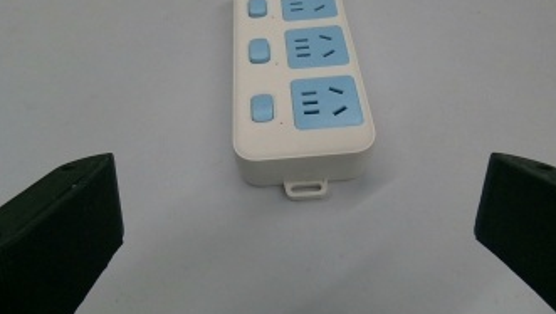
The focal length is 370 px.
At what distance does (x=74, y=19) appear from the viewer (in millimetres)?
287

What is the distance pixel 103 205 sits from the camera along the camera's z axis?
0.082 metres

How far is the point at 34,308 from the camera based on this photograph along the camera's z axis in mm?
62

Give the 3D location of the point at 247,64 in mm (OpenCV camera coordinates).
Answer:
(-17, -52, 207)

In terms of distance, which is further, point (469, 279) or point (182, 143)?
point (182, 143)

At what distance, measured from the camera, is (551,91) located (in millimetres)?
219

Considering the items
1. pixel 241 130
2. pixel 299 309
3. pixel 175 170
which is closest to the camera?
pixel 299 309

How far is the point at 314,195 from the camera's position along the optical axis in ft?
0.613

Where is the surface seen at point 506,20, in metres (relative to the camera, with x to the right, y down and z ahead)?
(0.158, -0.094, 0.254)

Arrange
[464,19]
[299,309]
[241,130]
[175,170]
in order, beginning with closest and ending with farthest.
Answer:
[299,309] → [241,130] → [175,170] → [464,19]

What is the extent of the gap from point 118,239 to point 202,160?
0.121m

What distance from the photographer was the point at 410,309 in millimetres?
160

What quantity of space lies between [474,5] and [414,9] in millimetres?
43

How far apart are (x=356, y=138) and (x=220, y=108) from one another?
0.305ft

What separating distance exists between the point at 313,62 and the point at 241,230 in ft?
0.326

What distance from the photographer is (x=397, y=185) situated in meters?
0.192

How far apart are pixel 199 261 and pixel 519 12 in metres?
0.270

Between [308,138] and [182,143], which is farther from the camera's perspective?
[182,143]

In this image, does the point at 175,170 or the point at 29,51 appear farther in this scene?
the point at 29,51

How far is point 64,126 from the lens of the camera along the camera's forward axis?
0.750ft

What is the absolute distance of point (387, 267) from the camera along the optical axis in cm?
17.0

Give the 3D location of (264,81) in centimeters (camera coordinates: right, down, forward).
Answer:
(-0.7, -4.1, 19.9)

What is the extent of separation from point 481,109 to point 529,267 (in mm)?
158
